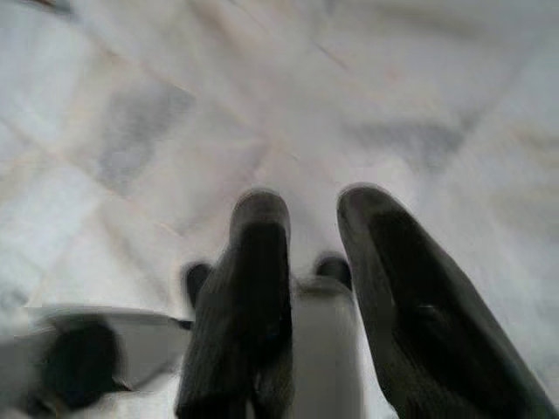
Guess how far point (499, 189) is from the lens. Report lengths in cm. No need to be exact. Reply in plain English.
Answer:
The estimated depth of point (499, 189) from the camera is 59 cm.
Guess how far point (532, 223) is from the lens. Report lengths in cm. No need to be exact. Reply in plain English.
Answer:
The estimated depth of point (532, 223) from the camera is 58 cm.
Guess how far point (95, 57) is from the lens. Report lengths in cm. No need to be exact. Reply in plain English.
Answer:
The estimated depth of point (95, 57) from the camera is 80 cm.
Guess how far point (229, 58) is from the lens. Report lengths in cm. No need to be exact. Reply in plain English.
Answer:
The estimated depth of point (229, 58) from the camera is 70 cm.
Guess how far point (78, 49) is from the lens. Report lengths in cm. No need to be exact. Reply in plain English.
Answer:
The estimated depth of point (78, 49) from the camera is 82 cm.
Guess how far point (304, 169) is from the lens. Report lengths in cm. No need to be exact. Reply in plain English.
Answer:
The estimated depth of point (304, 169) from the camera is 65 cm.
